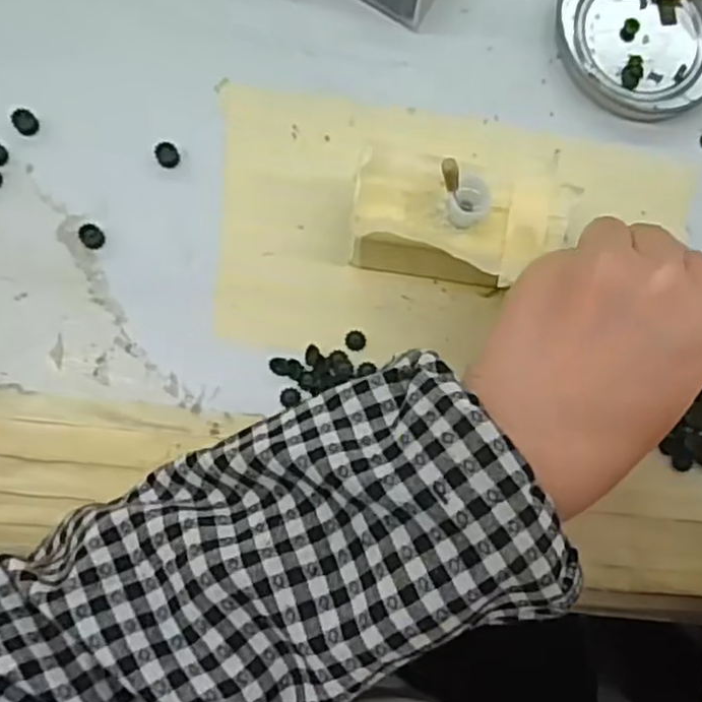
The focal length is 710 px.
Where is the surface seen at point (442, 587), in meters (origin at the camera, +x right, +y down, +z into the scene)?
(0.025, 0.064, 0.183)

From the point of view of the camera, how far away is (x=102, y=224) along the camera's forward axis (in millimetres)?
304

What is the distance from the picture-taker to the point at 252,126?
0.312 metres

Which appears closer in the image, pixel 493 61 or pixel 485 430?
pixel 485 430

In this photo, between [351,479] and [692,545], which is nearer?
[351,479]

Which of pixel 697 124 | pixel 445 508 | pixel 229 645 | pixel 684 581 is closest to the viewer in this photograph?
pixel 445 508

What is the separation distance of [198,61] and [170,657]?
235 millimetres

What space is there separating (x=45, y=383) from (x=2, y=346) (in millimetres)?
21

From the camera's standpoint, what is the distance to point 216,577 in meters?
0.201

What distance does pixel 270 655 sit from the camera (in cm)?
20.4

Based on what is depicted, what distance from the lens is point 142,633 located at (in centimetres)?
20.3

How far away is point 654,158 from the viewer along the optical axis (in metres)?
0.312

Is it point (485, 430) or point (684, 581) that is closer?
point (485, 430)

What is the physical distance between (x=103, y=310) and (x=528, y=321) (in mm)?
169

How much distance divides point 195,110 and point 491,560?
8.81 inches

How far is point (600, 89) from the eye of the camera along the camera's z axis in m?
0.318

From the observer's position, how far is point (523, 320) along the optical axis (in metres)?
0.219

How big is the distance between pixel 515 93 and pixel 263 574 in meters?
0.231

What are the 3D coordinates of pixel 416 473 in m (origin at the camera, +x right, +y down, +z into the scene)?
(0.018, 0.034, 0.188)

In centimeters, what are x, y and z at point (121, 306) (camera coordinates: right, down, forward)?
(-8.8, -1.5, 29.7)

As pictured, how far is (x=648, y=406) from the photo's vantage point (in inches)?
8.09

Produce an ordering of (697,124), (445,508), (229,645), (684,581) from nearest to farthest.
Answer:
1. (445,508)
2. (229,645)
3. (684,581)
4. (697,124)

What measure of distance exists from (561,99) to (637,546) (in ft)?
0.639
